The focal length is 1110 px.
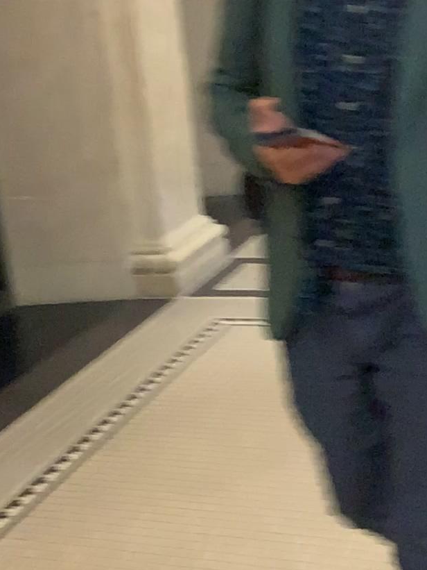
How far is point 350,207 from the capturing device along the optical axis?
186cm

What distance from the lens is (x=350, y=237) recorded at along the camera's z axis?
1874 mm

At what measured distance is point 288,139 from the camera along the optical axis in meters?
1.79

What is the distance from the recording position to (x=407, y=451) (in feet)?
6.23

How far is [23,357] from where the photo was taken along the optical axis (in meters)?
4.77

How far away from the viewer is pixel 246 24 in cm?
192

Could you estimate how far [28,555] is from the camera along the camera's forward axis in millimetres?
3075

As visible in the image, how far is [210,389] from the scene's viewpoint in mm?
4205
